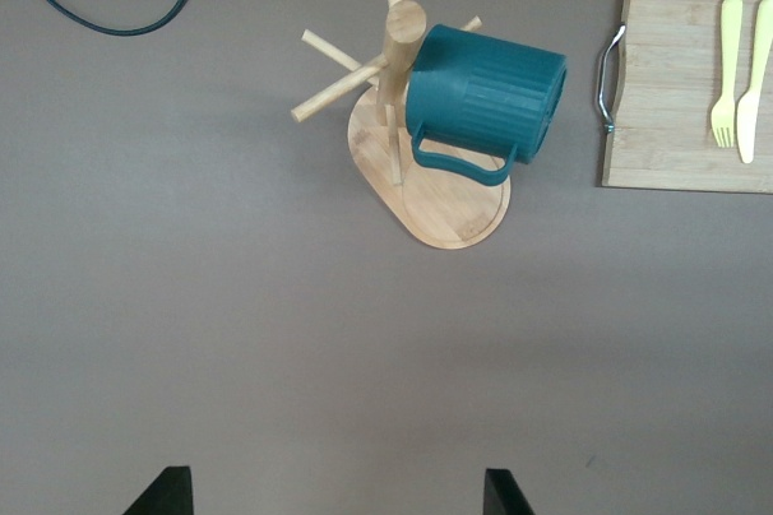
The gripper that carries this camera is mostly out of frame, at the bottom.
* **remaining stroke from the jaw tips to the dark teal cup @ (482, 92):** 17.9 cm
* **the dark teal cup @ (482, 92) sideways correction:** 8.5 cm to the right
